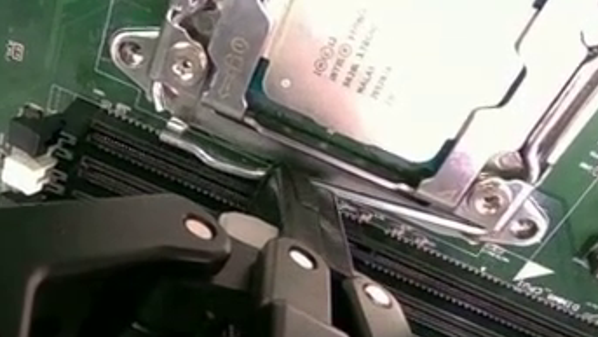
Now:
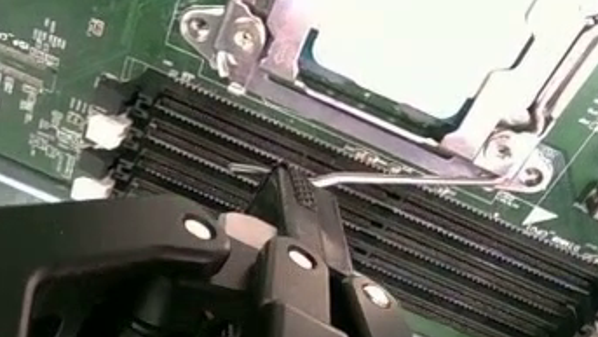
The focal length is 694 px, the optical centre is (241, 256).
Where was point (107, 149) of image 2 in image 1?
[26, 194]
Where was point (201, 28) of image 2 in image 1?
[135, 54]
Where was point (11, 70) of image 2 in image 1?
out of view
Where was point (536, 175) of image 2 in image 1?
[529, 226]
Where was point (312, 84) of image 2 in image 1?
[265, 121]
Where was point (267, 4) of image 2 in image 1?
[209, 27]
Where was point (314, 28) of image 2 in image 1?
[264, 57]
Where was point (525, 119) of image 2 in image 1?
[516, 164]
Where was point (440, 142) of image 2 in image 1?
[416, 188]
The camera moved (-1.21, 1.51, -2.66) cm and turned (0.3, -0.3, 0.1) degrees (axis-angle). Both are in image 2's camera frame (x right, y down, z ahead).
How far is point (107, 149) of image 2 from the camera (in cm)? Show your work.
In image 1: (26, 194)
Lens distortion: small
With the camera's turn undone = (26, 194) rotated by (-0.3, 0.3, -0.1) degrees = (30, 198)
Shift in x = 30 - 107 = -77 px
Pixels from centre = 30 - 241 = -211 px
Depth = (focal length * move right - pixels from centre * move ahead) / shift = (694 * (-1.21) - (-211) * (-2.66)) / (-77) = (-839.74 - 561.26) / (-77) = -1401 / (-77) = 18.2 cm
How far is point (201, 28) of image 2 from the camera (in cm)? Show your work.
In image 1: (135, 54)
Lens distortion: small
With the camera's turn undone = (135, 54) rotated by (-0.3, 0.3, -0.1) degrees = (139, 58)
Shift in x = 139 - 201 = -62 px
Pixels from centre = 139 - 241 = -102 px
Depth = (focal length * move right - pixels from centre * move ahead) / shift = (694 * (-1.21) - (-102) * (-2.66)) / (-62) = (-839.74 - 271.32) / (-62) = -1111.06 / (-62) = 17.9 cm
